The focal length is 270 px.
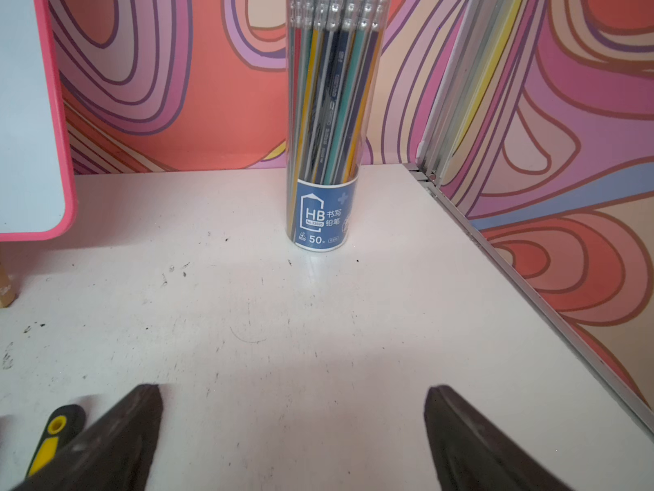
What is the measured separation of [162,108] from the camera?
344mm

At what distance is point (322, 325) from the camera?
21.6 cm

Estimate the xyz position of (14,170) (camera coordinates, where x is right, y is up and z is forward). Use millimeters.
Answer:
(-212, 48, 165)

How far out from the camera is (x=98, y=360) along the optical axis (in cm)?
16.9

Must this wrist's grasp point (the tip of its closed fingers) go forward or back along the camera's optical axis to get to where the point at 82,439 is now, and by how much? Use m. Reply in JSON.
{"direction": "back", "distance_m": 0.032}

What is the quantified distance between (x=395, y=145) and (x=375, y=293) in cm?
29.9

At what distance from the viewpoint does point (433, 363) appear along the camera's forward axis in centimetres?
20.9

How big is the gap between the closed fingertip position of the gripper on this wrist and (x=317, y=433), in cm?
8.6

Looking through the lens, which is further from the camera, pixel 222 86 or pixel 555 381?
pixel 222 86

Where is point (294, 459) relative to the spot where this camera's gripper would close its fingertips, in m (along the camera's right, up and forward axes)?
(-0.009, -0.060, 0.057)

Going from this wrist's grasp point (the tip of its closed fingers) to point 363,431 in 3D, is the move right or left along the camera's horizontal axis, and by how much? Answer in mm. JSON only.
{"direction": "right", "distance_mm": 31}

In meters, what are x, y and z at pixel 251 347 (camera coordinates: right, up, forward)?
(-0.055, -0.069, 0.194)

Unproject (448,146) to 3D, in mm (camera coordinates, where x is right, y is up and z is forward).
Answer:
(185, 144, 448)

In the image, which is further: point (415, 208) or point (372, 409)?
point (415, 208)

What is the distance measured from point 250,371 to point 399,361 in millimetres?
106

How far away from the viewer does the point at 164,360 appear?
0.18m

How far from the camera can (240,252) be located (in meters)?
0.26

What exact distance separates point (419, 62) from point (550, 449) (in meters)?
0.42

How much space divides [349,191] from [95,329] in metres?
0.22

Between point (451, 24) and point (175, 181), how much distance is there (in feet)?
1.36

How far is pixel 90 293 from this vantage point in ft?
0.67

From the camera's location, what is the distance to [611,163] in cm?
27.8

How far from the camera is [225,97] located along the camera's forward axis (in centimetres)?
35.7

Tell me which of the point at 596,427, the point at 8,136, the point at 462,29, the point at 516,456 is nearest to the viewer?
the point at 516,456

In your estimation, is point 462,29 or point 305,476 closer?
point 305,476

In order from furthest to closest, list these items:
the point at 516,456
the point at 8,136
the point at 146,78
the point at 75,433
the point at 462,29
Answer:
the point at 462,29 → the point at 146,78 → the point at 8,136 → the point at 75,433 → the point at 516,456

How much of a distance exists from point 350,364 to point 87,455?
0.16 metres
